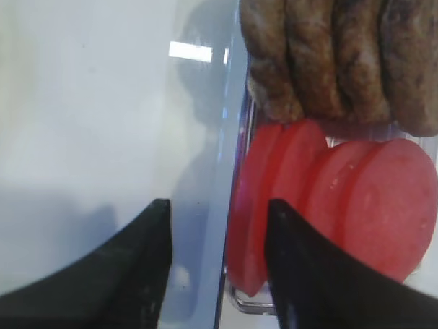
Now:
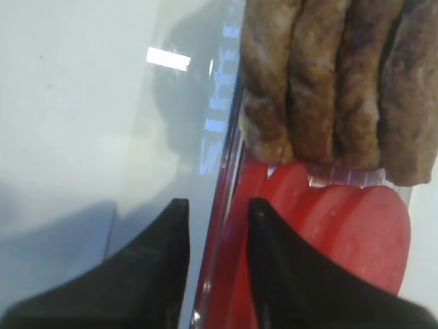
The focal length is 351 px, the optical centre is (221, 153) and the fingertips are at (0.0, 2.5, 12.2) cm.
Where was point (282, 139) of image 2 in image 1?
[288, 96]
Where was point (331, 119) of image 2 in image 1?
[332, 73]
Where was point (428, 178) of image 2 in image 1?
out of view
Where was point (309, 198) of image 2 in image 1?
[324, 152]
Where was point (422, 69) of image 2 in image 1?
[418, 18]
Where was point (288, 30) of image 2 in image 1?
out of view
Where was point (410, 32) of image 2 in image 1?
out of view
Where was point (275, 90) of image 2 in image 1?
[273, 50]
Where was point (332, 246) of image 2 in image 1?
[350, 196]
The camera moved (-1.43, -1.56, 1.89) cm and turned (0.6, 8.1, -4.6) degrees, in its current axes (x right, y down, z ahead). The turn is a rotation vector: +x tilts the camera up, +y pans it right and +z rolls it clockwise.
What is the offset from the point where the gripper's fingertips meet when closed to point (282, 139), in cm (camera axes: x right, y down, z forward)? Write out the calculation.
In image 1: (288, 96)
Lens distortion: small
Without the rotation = (288, 96) rotated by (-0.6, -8.1, 4.6) degrees = (242, 104)
Parallax in x = 242 - 282 = -40 px
Pixels from centre = 242 - 221 = 21 px
Depth = (focal length * move right - pixels from centre * move ahead) / parallax = (351 * (-1.43) - 21 * 1.89) / (-40) = (-501.93 - 39.69) / (-40) = -541.62 / (-40) = 13.5 cm
Right of the camera = (x - centre x) * depth / focal length = (282 - 221) * 13.5 / 351 = 2.3 cm
Down from the camera = (y - centre y) * depth / focal length = (139 - 153) * 13.5 / 351 = -0.5 cm
From the fingertips = (right, down, depth) - fingertips = (2.3, -0.5, 13.5) - (0.0, 2.5, 12.2) = (2.3, -3.0, 1.3) cm
Would closing now pinch that exact spot? no
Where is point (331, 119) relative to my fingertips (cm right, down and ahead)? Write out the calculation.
In image 1: (332, 73)
Lens distortion: small
Without the rotation = (332, 73) rotated by (-0.6, -8.1, 4.6) degrees = (285, 86)
Parallax in x = 285 - 331 = -46 px
Pixels from centre = 285 - 221 = 64 px
Depth = (focal length * move right - pixels from centre * move ahead) / parallax = (351 * (-1.43) - 64 * 1.89) / (-46) = (-501.93 - 120.96) / (-46) = -622.89 / (-46) = 13.5 cm
Right of the camera = (x - centre x) * depth / focal length = (331 - 221) * 13.5 / 351 = 4.2 cm
Down from the camera = (y - centre y) * depth / focal length = (119 - 153) * 13.5 / 351 = -1.3 cm
From the fingertips = (right, down, depth) - fingertips = (4.2, -1.3, 13.5) - (0.0, 2.5, 12.2) = (4.2, -3.8, 1.3) cm
Would closing now pinch that exact spot? no
